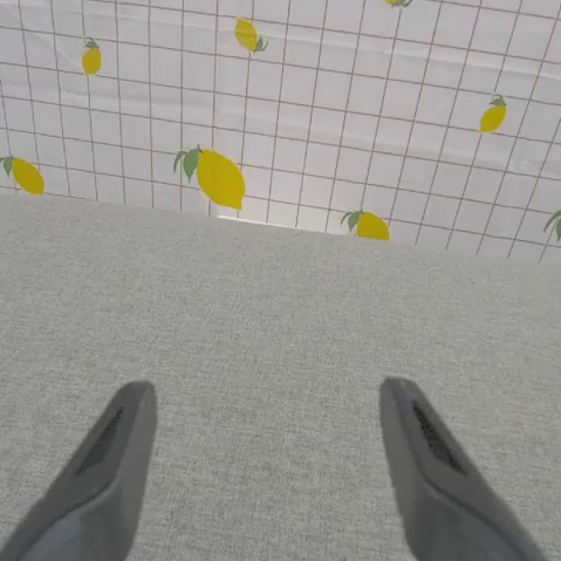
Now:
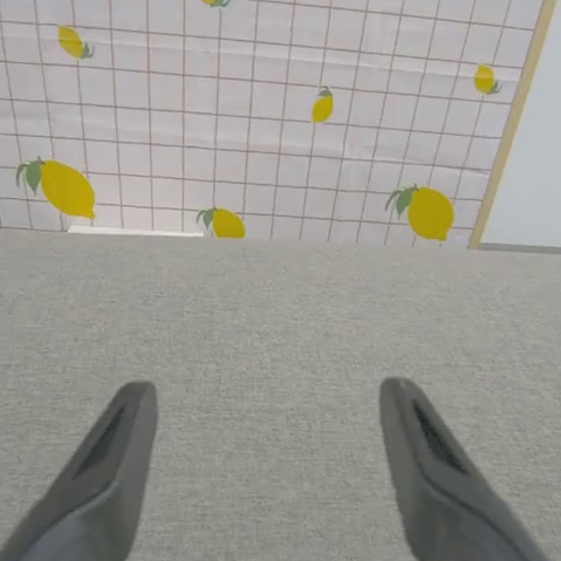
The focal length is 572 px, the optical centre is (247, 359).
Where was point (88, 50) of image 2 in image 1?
[262, 44]
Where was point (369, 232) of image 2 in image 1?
[522, 252]
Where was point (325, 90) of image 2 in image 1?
[498, 99]
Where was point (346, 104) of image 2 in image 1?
[518, 115]
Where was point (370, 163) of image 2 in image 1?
[535, 179]
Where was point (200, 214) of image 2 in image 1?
[346, 216]
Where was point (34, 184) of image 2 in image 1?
[189, 171]
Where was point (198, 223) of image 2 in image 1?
[342, 224]
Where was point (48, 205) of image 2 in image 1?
[200, 193]
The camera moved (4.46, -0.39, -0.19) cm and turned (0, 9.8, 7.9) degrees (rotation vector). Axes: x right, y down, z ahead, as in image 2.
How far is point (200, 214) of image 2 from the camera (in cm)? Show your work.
In image 1: (346, 216)
Lens distortion: small
With the camera's turn undone = (346, 216) rotated by (0, -9.8, -7.9) degrees = (227, 212)
Disparity in x = 227 - 200 = 27 px
Pixels from centre = 227 - 247 = -20 px
Depth = (focal length × move right - pixels from centre × move ahead) / disparity = (572 × 4.46 - (-20) × (-0.19)) / 27 = (2551.12 - 3.8) / 27 = 2547.32 / 27 = 94.3 cm
